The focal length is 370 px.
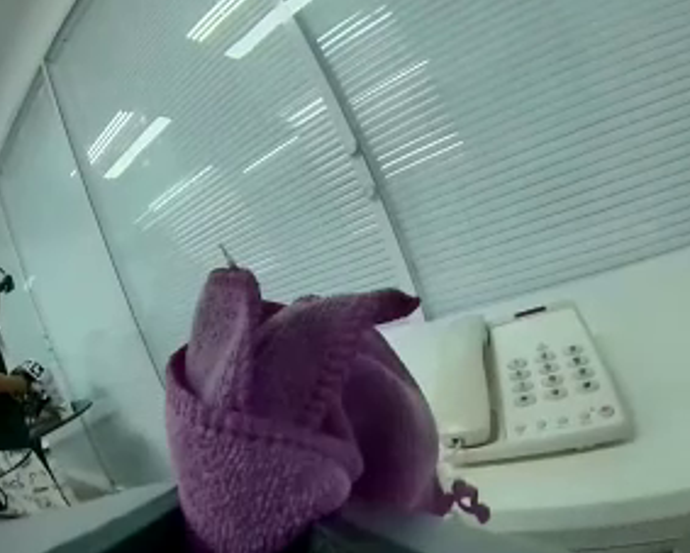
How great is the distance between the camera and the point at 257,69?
88.8cm

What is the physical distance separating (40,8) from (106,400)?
204.0 centimetres

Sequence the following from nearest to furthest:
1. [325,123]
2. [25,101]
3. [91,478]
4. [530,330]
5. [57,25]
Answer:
1. [530,330]
2. [325,123]
3. [57,25]
4. [25,101]
5. [91,478]

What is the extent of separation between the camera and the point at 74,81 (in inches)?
45.45

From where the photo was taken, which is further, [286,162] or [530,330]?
[286,162]

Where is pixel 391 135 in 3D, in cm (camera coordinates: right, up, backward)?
(11.2, 31.3, -82.7)

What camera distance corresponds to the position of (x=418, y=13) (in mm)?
733

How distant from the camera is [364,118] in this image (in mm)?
837

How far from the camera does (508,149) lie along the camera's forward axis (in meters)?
0.750

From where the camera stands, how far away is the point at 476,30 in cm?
70.6

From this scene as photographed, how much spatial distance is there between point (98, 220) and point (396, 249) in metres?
1.194

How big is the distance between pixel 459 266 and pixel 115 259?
1.245 meters

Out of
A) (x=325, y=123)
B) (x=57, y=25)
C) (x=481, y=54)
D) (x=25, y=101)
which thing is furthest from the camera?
(x=25, y=101)

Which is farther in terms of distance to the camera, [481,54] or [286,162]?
[286,162]

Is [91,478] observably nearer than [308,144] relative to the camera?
No

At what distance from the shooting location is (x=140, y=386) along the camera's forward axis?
4.661 ft

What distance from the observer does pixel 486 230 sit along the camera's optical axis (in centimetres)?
80.6

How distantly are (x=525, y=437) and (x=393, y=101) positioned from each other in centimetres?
72.2

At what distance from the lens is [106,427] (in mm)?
1686

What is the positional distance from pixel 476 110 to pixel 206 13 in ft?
2.570

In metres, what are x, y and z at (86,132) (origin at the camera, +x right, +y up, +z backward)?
(-1.000, 0.615, -1.186)

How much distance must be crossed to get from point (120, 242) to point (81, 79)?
0.718 meters

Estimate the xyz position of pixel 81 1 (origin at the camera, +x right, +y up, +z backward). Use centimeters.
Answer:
(-95.0, 115.2, -102.4)
